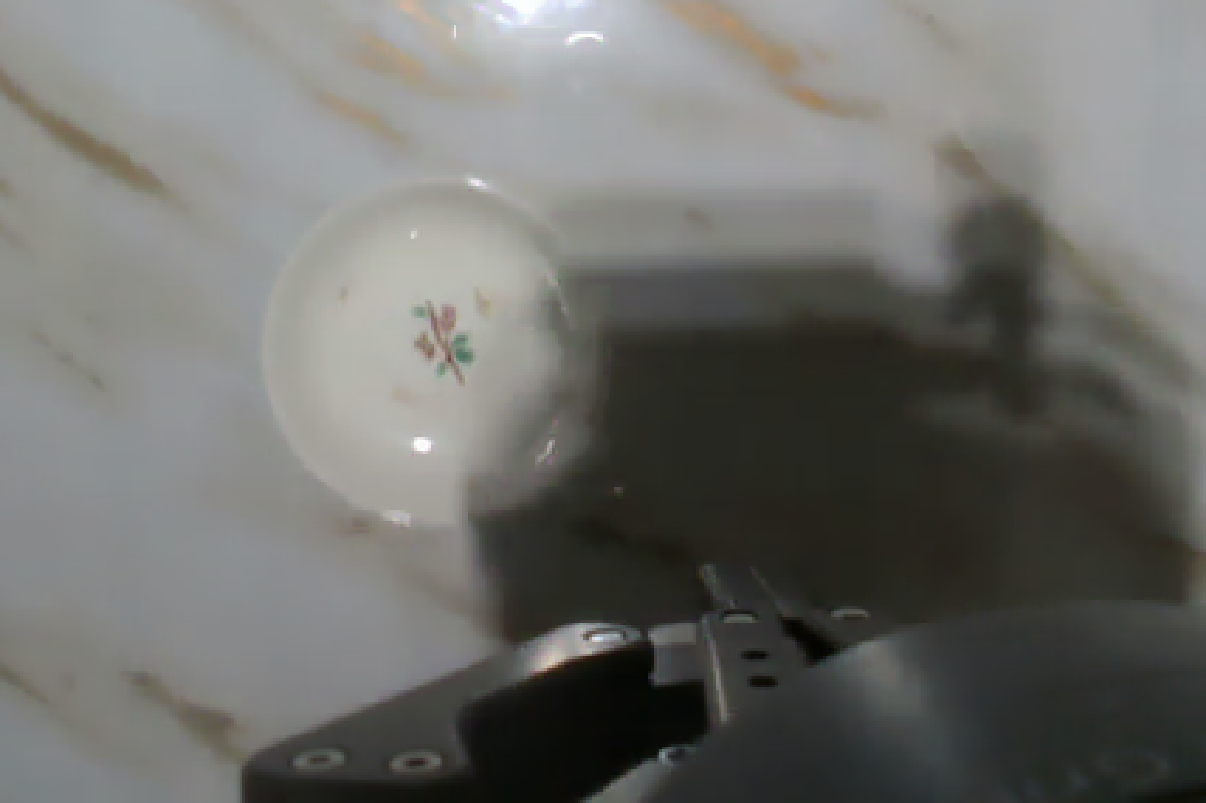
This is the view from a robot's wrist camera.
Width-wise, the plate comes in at 9.4 centimeters.
